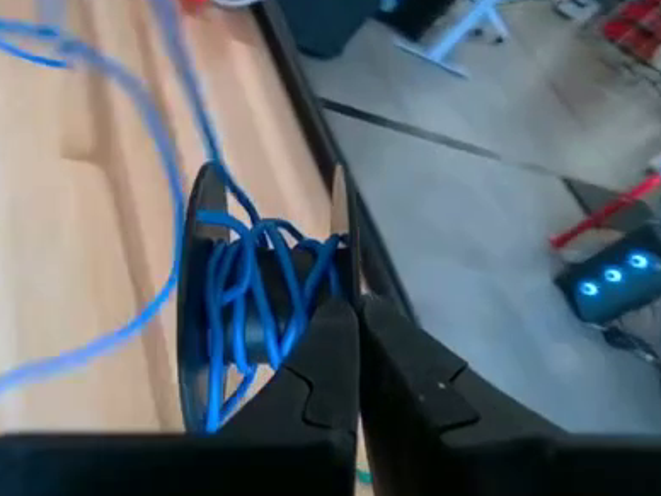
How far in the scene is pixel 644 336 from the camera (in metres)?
2.82

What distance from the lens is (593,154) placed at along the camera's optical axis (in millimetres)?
4190

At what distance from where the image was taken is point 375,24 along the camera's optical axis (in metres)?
3.09

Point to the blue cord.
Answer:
[246,285]

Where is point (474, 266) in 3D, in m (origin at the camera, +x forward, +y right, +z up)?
(2.245, 0.578, -0.073)

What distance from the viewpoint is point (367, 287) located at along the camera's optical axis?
442 mm

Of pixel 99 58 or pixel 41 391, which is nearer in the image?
pixel 41 391

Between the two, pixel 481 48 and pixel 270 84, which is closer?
pixel 270 84

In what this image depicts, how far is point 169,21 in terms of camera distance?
48.6 cm

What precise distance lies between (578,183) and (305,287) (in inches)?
153.12

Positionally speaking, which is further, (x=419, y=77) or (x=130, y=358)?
(x=419, y=77)

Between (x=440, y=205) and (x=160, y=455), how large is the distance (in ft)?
7.82

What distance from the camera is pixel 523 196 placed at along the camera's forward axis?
2.97 m

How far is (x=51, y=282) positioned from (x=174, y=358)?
0.08 meters

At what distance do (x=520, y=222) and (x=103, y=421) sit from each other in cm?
272.0

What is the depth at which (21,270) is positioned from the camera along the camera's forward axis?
0.916ft

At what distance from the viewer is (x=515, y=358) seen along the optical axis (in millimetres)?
2078

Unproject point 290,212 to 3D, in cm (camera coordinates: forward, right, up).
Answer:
(44.2, -3.3, 2.9)
